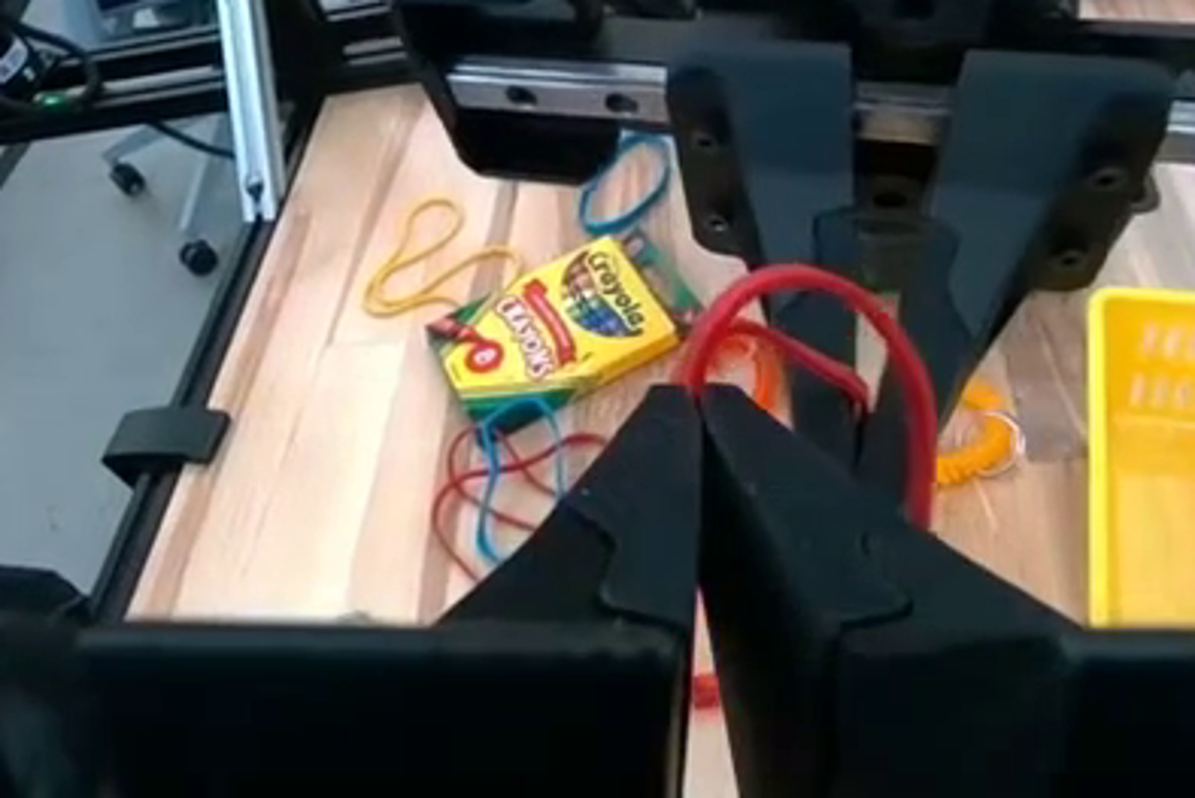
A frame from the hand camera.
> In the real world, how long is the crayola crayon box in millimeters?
113
